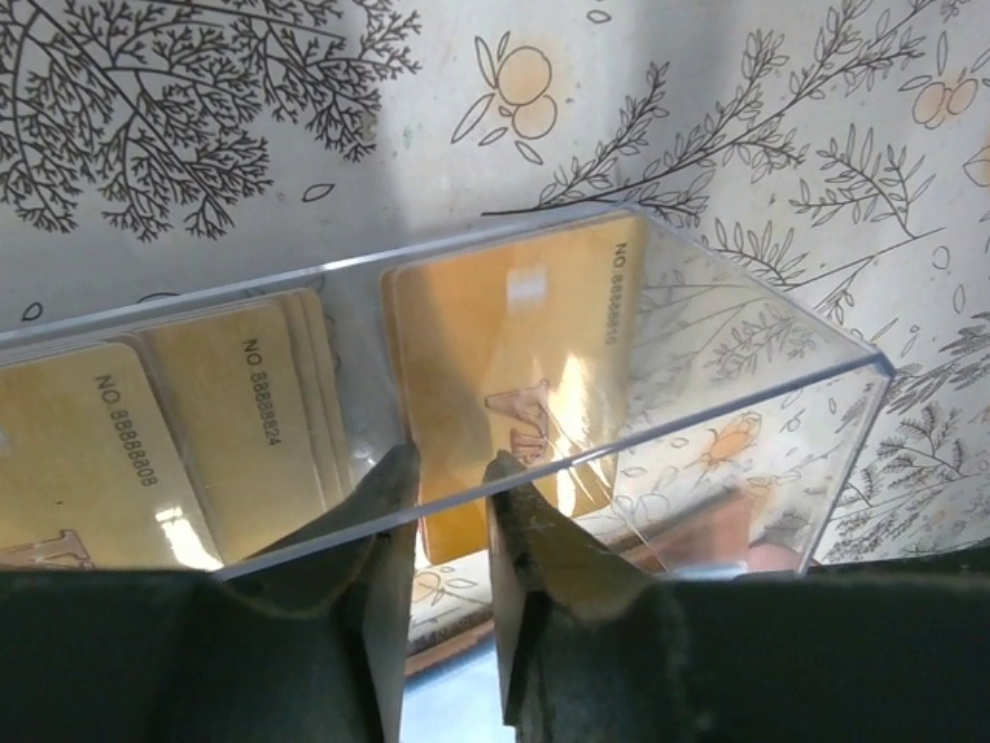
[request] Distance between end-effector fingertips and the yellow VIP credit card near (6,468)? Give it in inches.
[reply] About 3.3 inches.
